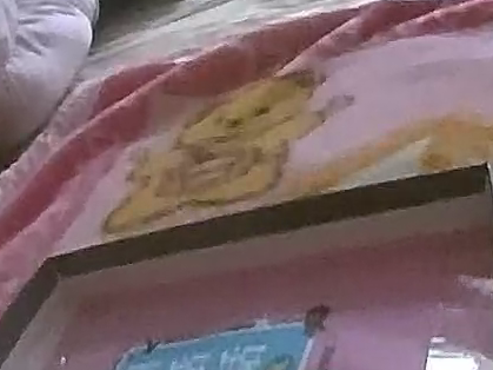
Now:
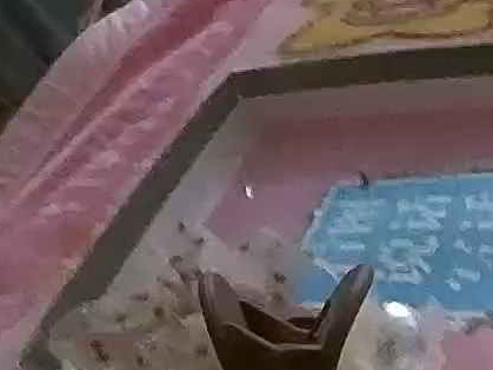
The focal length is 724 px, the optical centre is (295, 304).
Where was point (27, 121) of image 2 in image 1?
out of view
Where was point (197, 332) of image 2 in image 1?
out of view
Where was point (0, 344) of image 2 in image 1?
out of view
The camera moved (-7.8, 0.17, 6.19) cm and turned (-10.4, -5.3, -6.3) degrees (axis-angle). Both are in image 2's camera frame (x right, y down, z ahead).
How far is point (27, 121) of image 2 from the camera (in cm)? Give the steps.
Same point in image 1: out of view, so can't triangulate
Depth by eye ~ 52.7 cm
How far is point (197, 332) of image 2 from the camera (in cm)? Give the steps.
Same point in image 1: out of view, so can't triangulate
Depth by eye ~ 25.7 cm
